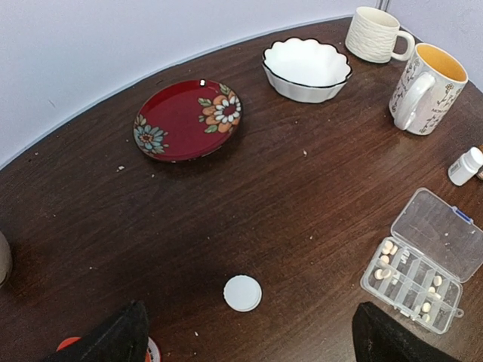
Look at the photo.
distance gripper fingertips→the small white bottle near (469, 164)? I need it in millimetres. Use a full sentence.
The small white bottle near (469, 164) is located 351 mm from the end effector's fingertips.

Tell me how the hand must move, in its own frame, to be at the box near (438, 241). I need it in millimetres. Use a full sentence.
In the end effector's own frame, reaching the box near (438, 241) takes a move of 219 mm to the right, 66 mm down and 127 mm forward.

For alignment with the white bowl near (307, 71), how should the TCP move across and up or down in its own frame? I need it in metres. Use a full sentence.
To line the gripper up with the white bowl near (307, 71) in its own frame, it should move 0.094 m to the right and 0.106 m up.

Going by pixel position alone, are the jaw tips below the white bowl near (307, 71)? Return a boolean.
True.

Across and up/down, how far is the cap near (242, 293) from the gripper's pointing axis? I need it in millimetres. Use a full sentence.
To center the cap near (242, 293) on the tool axis, the gripper moves 7 mm to the left and 85 mm down.

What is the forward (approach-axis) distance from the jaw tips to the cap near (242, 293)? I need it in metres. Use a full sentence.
The remaining forward travel before the fingers are even with the cap near (242, 293) is 0.092 m.

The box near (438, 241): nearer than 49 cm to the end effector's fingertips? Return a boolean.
True

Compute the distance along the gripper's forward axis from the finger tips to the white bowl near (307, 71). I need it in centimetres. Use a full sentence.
The forward distance from the fingertips along the approach axis to the white bowl near (307, 71) is 37.1 cm.

